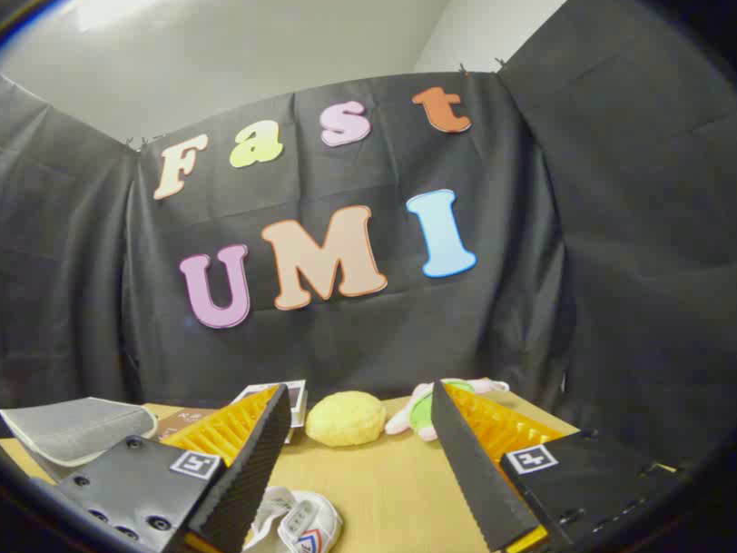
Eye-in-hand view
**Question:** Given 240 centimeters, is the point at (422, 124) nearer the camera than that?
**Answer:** Yes.

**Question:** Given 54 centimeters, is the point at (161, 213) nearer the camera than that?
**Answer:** No.

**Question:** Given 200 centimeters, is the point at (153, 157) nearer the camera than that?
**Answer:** Yes.

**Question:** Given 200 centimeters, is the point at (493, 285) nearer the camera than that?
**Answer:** Yes.

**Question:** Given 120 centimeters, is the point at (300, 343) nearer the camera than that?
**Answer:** Yes.

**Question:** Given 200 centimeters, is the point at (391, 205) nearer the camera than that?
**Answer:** Yes.

